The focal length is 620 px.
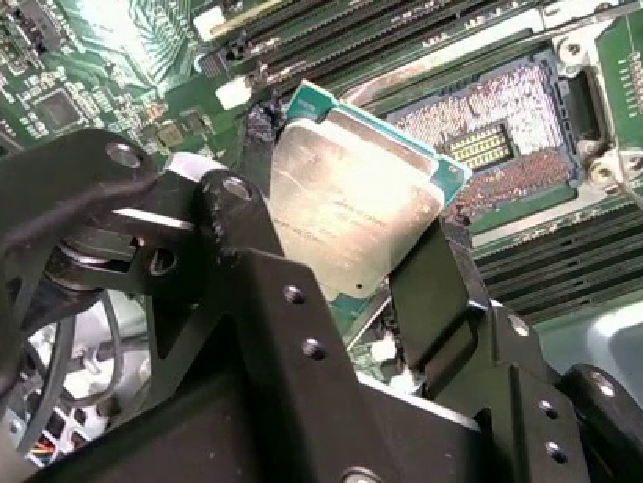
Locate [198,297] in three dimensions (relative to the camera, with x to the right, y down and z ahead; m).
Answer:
(-0.023, 0.010, 0.115)

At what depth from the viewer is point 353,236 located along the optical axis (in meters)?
0.15

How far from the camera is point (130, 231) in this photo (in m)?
0.11

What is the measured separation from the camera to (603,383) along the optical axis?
114 mm

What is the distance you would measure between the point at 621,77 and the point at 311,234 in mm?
119

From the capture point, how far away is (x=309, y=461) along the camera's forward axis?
6.5 centimetres

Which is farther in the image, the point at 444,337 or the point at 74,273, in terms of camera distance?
the point at 444,337

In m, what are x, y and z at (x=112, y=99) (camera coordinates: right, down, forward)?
(-0.068, -0.046, 0.199)

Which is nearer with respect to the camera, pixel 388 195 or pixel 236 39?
pixel 388 195

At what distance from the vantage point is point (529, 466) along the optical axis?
0.08 metres

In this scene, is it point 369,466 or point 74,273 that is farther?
point 74,273

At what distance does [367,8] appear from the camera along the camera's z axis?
0.597 feet

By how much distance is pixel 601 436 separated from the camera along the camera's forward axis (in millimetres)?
106

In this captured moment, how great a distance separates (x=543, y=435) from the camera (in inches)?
3.54

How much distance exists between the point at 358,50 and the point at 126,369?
18.8 cm

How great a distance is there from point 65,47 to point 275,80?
0.218 feet

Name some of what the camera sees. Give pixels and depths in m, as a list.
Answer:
- cpu [352,198]: 0.146 m
